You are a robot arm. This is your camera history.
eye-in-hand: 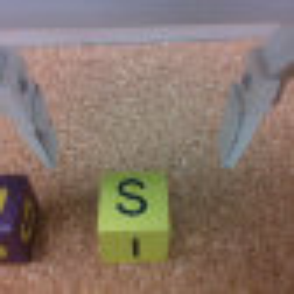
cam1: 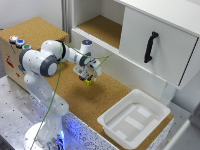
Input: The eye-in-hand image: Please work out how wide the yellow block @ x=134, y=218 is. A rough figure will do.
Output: I'd estimate 3 cm.
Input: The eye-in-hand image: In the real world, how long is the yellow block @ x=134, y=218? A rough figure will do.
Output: 4 cm or so.
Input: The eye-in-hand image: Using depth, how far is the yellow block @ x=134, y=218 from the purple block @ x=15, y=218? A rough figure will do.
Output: Looks like 6 cm.
